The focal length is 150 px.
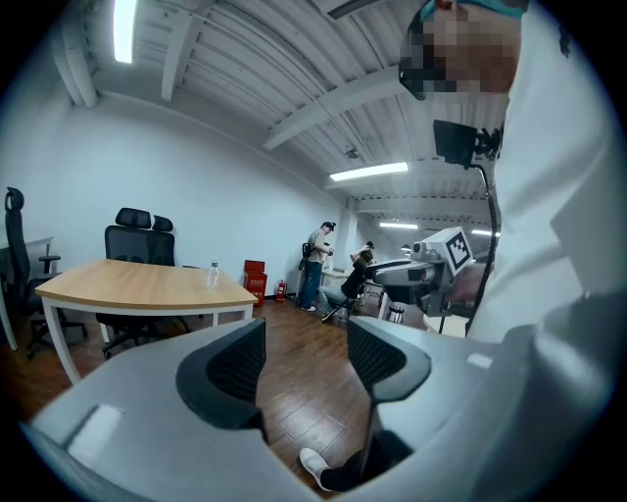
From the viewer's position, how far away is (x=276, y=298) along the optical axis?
244.2cm

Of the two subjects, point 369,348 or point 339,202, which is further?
point 339,202

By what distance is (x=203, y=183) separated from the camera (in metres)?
1.41

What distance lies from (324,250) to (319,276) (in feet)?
1.36

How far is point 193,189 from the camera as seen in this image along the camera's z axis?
134.6 cm

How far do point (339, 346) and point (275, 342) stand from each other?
2.251 feet

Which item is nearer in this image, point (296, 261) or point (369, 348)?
point (369, 348)

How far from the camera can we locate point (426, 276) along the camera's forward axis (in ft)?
0.54

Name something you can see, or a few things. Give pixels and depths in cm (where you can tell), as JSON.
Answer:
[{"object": "table", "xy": [147, 285]}, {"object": "bottle", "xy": [214, 273], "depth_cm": 77.0}]

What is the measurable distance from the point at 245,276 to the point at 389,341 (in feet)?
7.04

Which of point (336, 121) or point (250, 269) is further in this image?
point (250, 269)

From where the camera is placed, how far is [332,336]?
160.7 centimetres

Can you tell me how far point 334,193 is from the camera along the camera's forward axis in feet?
10.50

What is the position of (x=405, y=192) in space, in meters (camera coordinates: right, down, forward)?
(2.035, -1.245, 2.774)

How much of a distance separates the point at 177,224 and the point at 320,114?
6.332 ft

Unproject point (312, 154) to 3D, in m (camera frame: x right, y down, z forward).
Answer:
(0.012, -1.664, 2.308)

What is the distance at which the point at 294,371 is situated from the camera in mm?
1007

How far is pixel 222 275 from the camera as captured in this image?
1.03 m
